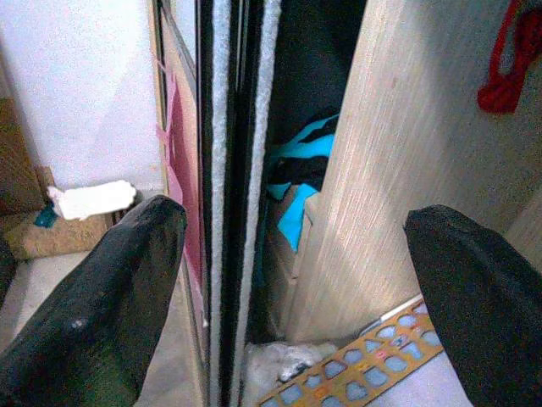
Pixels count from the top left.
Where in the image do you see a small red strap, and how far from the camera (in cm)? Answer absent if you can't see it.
<497, 97>, 35.8 centimeters
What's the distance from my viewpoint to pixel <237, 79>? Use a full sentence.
The z-distance from the camera to pixel <237, 79> is 26.8 centimeters.
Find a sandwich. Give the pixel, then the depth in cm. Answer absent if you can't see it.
absent
